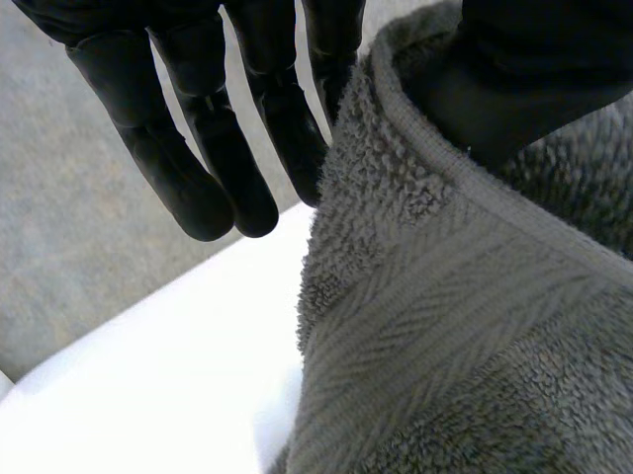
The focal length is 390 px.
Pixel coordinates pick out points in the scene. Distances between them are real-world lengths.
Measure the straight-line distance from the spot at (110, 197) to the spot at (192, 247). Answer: 14.1 centimeters or so.
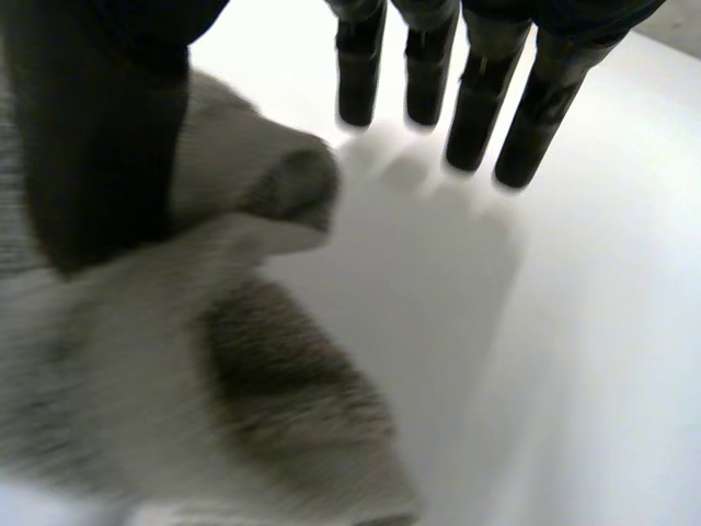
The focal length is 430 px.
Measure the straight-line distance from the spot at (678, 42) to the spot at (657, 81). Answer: 11.5 centimeters or so.
